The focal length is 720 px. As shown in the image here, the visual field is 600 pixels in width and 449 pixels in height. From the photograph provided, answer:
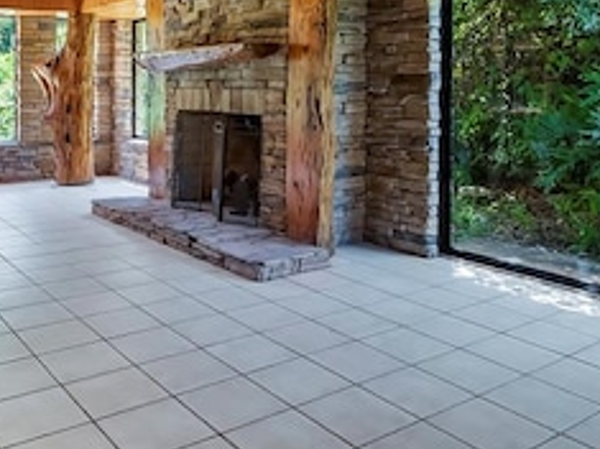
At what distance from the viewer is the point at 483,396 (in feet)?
9.30

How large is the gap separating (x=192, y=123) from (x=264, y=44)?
1.35 m

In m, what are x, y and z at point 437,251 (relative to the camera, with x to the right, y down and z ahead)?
(0.90, 0.16, 4.99)

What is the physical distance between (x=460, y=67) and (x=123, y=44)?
511 cm

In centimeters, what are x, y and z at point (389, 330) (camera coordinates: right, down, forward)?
(40, 48, 352)

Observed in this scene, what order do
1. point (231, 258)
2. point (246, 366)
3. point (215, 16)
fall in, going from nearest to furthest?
1. point (246, 366)
2. point (231, 258)
3. point (215, 16)

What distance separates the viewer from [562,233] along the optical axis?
4.52 metres

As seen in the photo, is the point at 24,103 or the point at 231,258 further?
the point at 24,103

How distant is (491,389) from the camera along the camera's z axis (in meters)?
2.90

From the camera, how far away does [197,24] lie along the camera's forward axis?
5.77 meters

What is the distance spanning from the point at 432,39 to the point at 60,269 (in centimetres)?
281

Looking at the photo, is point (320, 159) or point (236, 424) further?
point (320, 159)

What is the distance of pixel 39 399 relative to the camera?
104 inches

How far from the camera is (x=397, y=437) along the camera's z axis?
2.50 m

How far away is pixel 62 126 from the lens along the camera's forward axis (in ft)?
25.6

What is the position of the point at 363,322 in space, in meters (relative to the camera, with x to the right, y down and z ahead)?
(0.29, 0.46, 3.62)

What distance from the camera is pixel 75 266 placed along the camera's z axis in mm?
4488

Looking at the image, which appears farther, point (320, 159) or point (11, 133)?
point (11, 133)

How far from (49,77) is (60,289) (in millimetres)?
4420

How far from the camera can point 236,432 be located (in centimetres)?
247

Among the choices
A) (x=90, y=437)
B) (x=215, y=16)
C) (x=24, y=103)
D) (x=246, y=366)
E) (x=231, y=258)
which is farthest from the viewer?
(x=24, y=103)

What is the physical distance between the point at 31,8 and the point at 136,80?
1.57 m

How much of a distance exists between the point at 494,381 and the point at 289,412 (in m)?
0.86
